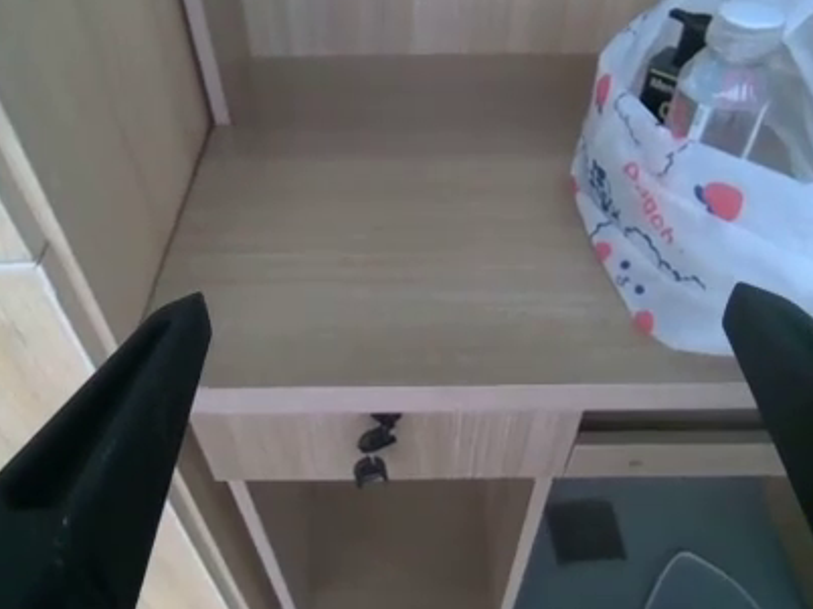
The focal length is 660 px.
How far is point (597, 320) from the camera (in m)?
0.478
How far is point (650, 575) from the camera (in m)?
1.047
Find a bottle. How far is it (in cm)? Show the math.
Pixel: (723, 83)
Opposite edges: (693, 60), (770, 85)
Span in the image = sqrt((770 - 693)^2 + (85 - 60)^2) = 81 px
True span ≈ 4.7 cm
Depth = focal length * true span / span in the image = 660 * 4.7 / 81 = 38.3 cm
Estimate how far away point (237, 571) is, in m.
0.713
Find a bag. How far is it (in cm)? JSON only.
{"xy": [700, 219], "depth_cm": 42.1}
